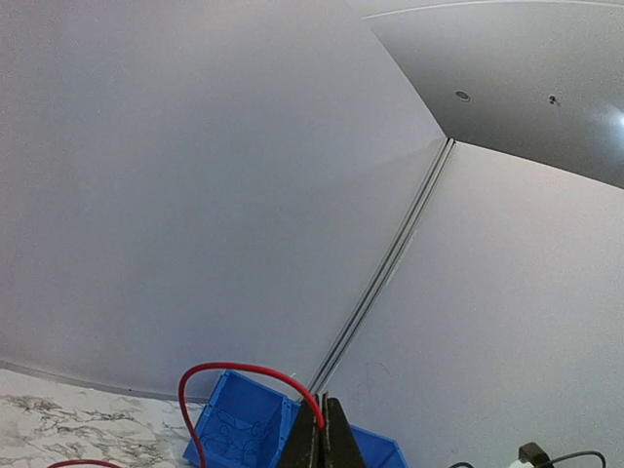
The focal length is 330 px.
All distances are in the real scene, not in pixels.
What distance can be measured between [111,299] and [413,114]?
83.9 cm

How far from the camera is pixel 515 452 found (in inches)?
21.27

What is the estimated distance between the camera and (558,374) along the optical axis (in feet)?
1.814

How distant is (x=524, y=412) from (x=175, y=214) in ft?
2.729

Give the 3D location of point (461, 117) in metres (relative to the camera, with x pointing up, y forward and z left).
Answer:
(1.044, 2.485, -1.217)

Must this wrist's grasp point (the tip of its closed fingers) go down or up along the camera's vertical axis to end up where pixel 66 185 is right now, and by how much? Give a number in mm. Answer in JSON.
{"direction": "up", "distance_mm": 138}

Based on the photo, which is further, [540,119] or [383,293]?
[540,119]

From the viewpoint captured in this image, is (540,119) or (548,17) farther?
(540,119)

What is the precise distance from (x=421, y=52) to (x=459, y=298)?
1.963 m

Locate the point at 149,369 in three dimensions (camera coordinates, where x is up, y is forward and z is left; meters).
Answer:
(-0.269, 0.591, 0.353)

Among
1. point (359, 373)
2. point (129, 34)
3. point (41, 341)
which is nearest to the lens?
point (129, 34)

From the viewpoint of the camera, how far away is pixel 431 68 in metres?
2.129

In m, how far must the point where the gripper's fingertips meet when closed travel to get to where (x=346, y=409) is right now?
0.891

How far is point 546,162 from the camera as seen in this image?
2.227 metres

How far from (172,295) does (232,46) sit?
46.9 cm

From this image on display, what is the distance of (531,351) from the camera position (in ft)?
2.019

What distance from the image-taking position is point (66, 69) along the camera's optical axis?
34.3cm

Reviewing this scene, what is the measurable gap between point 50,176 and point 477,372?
94.1 cm

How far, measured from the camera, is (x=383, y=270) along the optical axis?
3.098 feet

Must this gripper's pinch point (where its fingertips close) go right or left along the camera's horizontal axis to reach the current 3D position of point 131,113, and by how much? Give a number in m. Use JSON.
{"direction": "left", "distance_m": 0.294}

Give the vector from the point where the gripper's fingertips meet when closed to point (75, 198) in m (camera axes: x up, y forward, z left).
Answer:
(0.119, 0.325, 0.382)

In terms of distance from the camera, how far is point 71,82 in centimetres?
35.5

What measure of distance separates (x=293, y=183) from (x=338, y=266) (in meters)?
0.270

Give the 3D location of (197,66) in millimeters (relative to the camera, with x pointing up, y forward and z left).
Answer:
(287, 468, 200)

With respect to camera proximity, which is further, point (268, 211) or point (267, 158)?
point (268, 211)

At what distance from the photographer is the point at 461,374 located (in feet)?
2.312

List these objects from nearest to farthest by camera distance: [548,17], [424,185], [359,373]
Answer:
1. [359,373]
2. [424,185]
3. [548,17]
